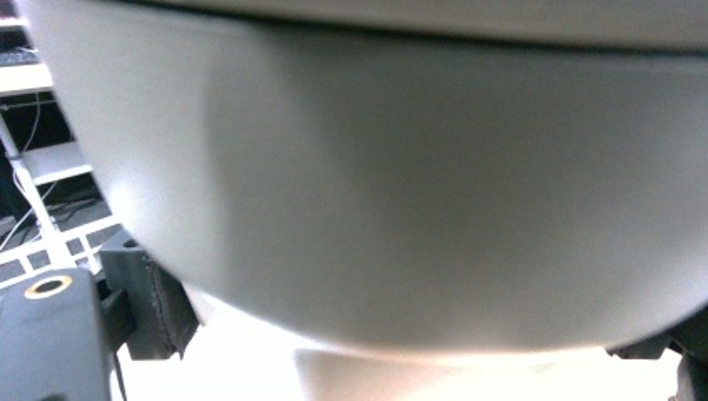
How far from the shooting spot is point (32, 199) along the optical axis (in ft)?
4.920

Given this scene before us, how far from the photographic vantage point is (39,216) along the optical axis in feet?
5.023

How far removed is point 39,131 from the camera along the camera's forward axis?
4.990 feet

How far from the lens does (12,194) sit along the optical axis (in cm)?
150.2

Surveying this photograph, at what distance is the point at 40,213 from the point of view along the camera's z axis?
1.532 m

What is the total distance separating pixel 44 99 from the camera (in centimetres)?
150.7
